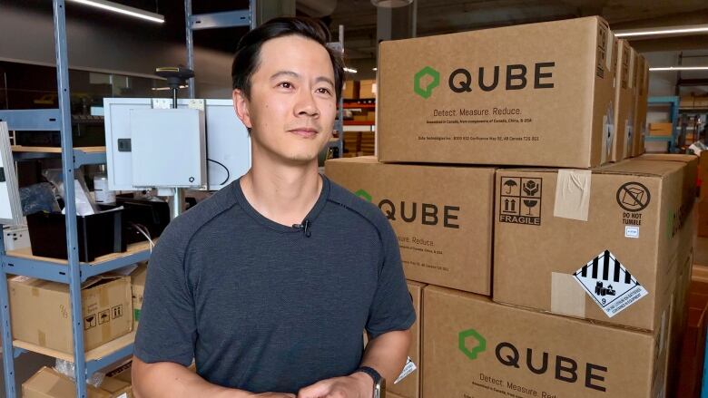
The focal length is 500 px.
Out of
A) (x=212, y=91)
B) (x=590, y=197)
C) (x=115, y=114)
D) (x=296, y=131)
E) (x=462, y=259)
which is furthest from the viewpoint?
(x=212, y=91)

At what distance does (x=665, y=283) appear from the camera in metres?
1.35

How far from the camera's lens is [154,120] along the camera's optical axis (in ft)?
6.32

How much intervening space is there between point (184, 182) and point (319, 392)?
1.38 m

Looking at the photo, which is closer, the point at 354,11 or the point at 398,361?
the point at 398,361

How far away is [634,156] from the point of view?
6.48 ft

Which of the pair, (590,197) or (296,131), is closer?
(296,131)

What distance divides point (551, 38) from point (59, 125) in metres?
1.65

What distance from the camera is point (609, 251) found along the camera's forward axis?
1240 millimetres

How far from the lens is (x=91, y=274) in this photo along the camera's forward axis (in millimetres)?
1919

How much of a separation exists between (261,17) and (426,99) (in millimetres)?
2929

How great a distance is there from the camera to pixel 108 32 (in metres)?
6.70

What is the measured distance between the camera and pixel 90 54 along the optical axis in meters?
6.45

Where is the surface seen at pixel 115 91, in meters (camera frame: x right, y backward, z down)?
(-3.33, -6.99, -1.51)

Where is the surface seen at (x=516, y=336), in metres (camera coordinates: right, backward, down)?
(0.45, -1.40, 0.38)

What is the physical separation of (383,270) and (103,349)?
155 centimetres

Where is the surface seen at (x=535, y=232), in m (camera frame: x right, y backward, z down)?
(0.49, -1.34, 0.09)

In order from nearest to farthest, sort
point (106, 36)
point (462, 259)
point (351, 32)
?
point (462, 259) → point (106, 36) → point (351, 32)

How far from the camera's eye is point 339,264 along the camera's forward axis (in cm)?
96

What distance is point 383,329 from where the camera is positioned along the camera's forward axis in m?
1.08

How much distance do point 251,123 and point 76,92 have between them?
6368 mm

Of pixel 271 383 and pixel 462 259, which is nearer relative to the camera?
pixel 271 383

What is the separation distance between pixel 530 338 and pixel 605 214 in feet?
1.30
